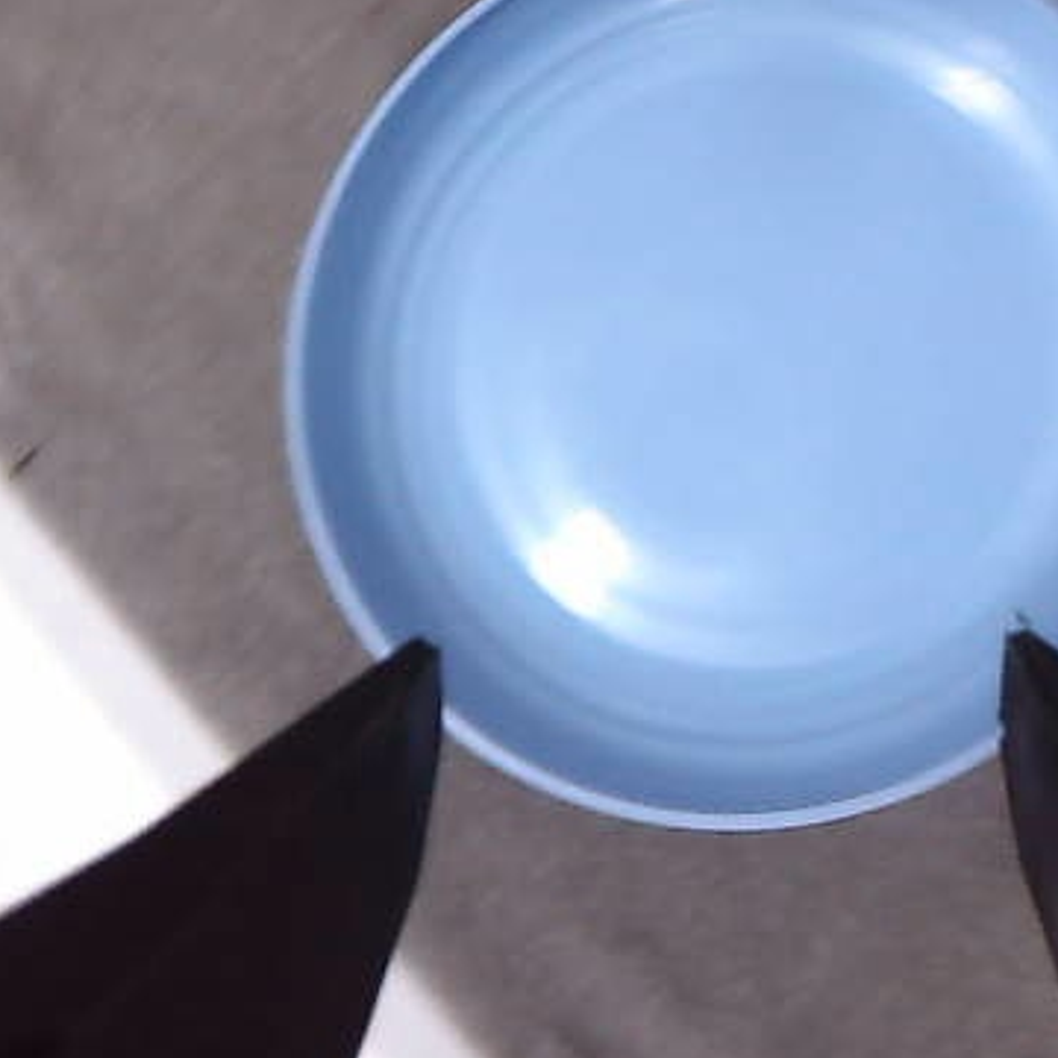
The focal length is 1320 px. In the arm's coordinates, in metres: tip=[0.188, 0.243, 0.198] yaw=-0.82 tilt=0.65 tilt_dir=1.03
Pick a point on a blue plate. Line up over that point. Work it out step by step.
Blue plate: pixel (759, 339)
Where the gripper would land: (870, 695)
Error right in the picture ≈ -0.024 m
Error up in the picture ≈ 0.080 m
Picture right, in the arm's axes = (cos(yaw), sin(yaw)) = (cos(-0.82), sin(-0.82)) = (0.682, -0.731)
Picture up, in the arm's axes = (-sin(yaw), cos(yaw)) = (0.731, 0.682)
Move = error right * picture right + error up * picture up = -0.024 * (0.682, -0.731) + 0.080 * (0.731, 0.682) = (0.042, 0.072) m
New position = tip + move = (0.188, 0.243) + (0.042, 0.072) = (0.230, 0.315) m
Length of the move = sqrt(0.042^2 + 0.072^2) = 0.083 m
Already lined up (within 0.02 m)? 0.083 >= 0.02, so no
